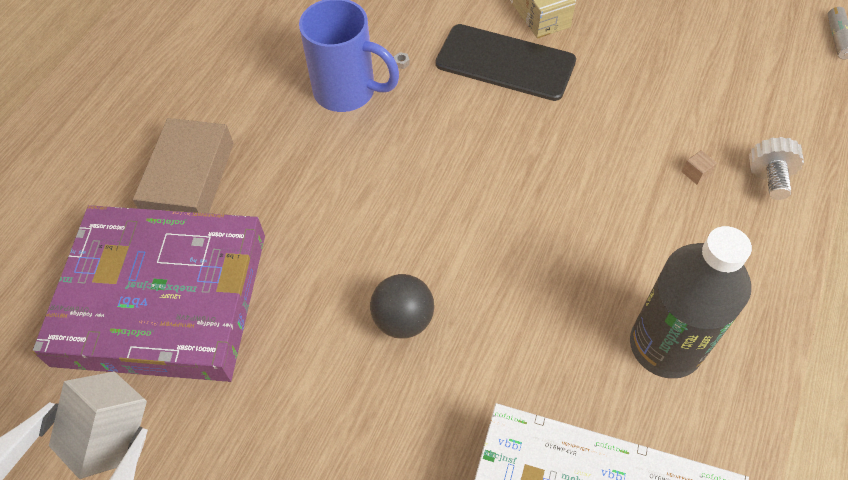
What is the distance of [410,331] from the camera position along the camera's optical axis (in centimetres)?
65.7

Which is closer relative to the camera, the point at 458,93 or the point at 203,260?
the point at 203,260

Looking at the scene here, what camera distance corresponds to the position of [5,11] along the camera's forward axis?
87.93 inches

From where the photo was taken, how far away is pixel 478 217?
0.76m

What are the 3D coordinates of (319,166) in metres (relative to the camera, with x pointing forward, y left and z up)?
(0.792, 0.108, 0.076)

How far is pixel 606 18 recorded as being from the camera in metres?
0.90

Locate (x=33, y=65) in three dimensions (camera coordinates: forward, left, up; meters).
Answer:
(2.119, 1.079, 0.482)

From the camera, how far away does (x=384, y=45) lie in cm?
88.0

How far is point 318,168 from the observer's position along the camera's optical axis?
790 millimetres

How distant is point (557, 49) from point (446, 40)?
4.94 inches

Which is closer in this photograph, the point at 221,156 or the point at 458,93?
the point at 221,156

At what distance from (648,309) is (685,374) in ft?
0.27

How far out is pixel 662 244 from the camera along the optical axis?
0.74 m

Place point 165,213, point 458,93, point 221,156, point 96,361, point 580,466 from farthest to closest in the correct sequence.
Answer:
point 458,93 → point 221,156 → point 165,213 → point 96,361 → point 580,466

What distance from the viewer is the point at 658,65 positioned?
857 mm

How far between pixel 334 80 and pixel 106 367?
0.35 metres

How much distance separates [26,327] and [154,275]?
0.13 m
